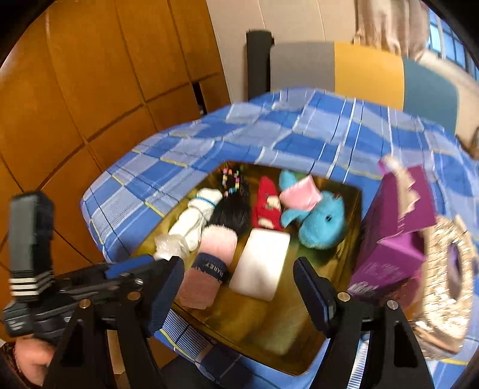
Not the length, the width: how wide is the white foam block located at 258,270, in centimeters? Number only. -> 5.7
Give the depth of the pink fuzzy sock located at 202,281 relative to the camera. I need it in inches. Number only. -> 8.4
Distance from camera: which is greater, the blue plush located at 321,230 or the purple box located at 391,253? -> blue plush
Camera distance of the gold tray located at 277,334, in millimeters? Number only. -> 180
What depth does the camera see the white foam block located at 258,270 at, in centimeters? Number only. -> 22.4
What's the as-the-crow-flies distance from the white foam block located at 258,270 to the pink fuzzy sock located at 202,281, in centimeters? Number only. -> 7.2
